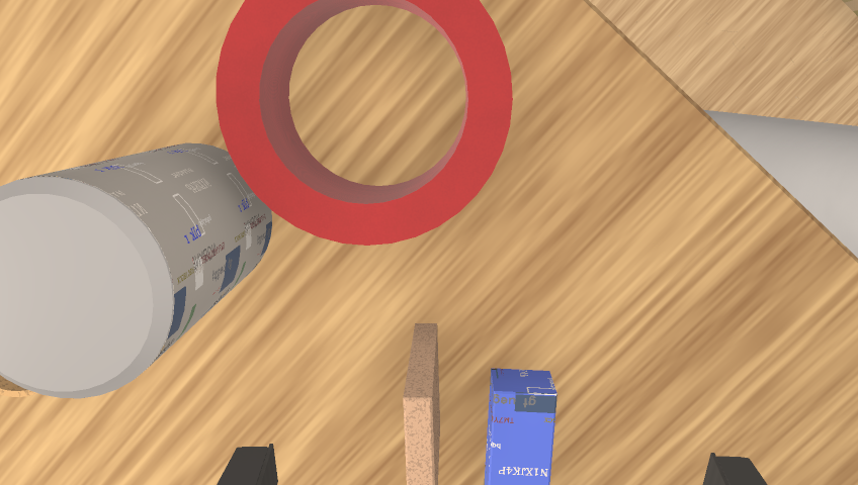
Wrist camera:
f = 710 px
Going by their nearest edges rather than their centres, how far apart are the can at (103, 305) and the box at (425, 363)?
2.9 inches

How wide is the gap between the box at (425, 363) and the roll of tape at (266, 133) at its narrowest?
1.9 inches

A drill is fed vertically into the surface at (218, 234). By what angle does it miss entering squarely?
90 deg

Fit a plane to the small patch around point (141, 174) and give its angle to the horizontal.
90 deg

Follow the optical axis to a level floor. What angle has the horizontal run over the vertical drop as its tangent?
13 deg

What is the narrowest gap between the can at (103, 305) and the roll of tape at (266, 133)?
0.3 inches

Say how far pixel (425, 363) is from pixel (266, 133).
4.2 inches

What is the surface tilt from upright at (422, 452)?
90 deg

